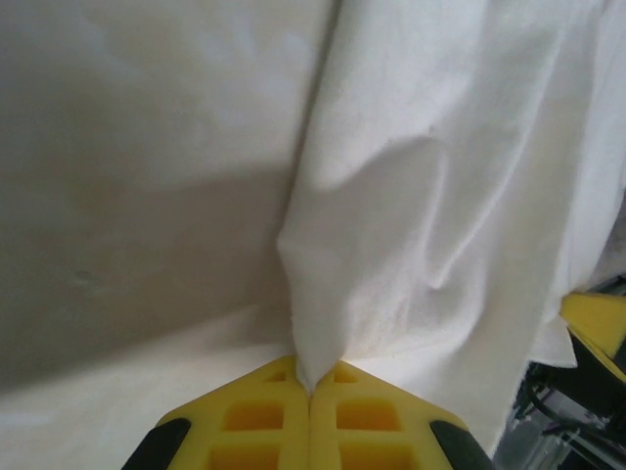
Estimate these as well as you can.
[request] Do you know how far the fingertips are from the cloth located at [462, 164] (centimetres)? Roughly is fine.
[reply] 10 centimetres
